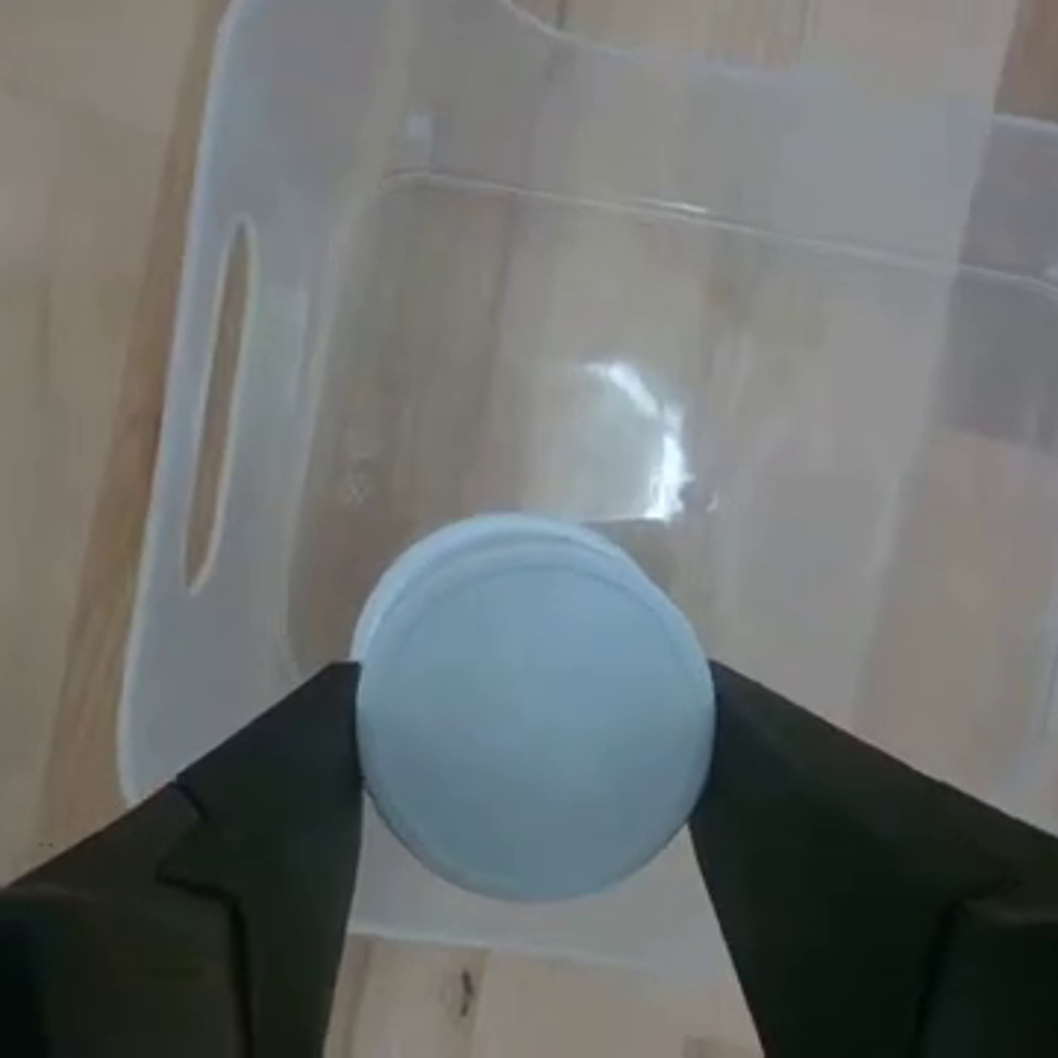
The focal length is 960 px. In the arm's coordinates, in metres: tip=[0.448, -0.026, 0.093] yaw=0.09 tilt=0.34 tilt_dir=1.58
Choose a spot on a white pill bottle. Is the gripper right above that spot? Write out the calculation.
White pill bottle: pixel (536, 706)
Where the gripper would land: (521, 702)
Offset right in the picture ≈ 0.000 m
Offset up in the picture ≈ 0.002 m
Picture right, in the arm's axes = (cos(yaw), sin(yaw)) = (cos(0.09), sin(0.09)) = (0.996, 0.090)
Picture up, in the arm's axes = (-sin(yaw), cos(yaw)) = (-0.090, 0.996)
Move = offset right × picture right + offset up × picture up = 0.000 × (0.996, 0.090) + 0.002 × (-0.090, 0.996) = (0.000, 0.002) m
Goal = tip + move = (0.448, -0.026) + (0.000, 0.002) = (0.448, -0.024) m
Length of the move = √(0.000² + 0.002²) = 0.002 m
Lined up (within 0.02 m)? 0.002 < 0.02, so yes
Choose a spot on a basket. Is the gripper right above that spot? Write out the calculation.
Basket: pixel (668, 468)
Where the gripper would land: (521, 702)
Offset right in the picture ≈ 0.045 m
Offset up in the picture ≈ 0.033 m
Picture right, in the arm's axes = (cos(yaw), sin(yaw)) = (cos(0.09), sin(0.09)) = (0.996, 0.090)
Picture up, in the arm's axes = (-sin(yaw), cos(yaw)) = (-0.090, 0.996)
Move = offset right × picture right + offset up × picture up = 0.045 × (0.996, 0.090) + 0.033 × (-0.090, 0.996) = (0.042, 0.037) m
Goal = tip + move = (0.448, -0.026) + (0.042, 0.037) = (0.490, 0.011) m
Length of the move = √(0.042² + 0.037²) = 0.056 m
Lined up (within 0.02 m)? 0.056 ≥ 0.02, so no
